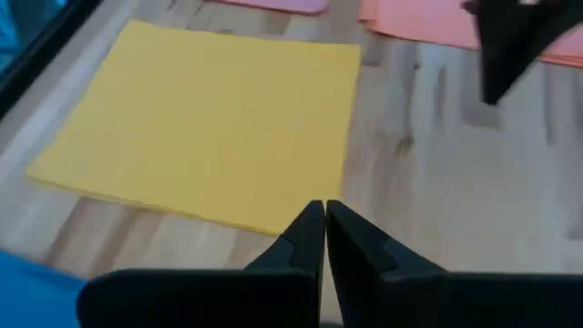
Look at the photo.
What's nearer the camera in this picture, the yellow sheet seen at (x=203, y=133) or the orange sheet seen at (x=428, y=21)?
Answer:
yellow sheet
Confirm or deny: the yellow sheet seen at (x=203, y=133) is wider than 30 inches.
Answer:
no
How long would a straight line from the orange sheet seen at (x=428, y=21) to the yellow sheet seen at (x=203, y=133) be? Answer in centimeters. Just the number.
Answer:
34.9
